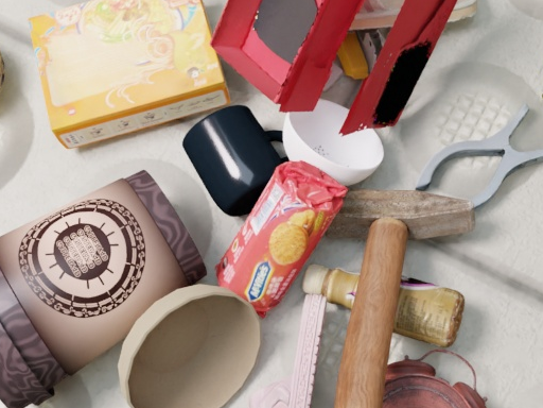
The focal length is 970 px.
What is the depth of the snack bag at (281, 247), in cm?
99.9
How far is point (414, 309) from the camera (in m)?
0.977
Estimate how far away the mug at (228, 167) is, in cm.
106.2
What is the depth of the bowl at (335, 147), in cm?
105.4
